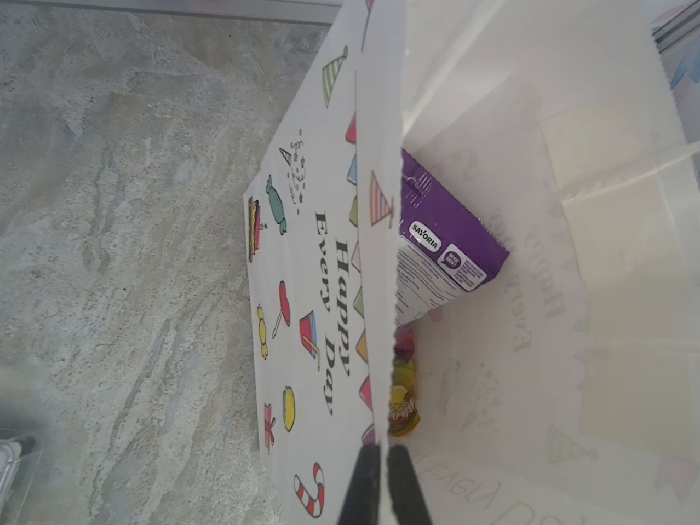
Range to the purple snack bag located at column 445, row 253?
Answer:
About 23.2 cm.
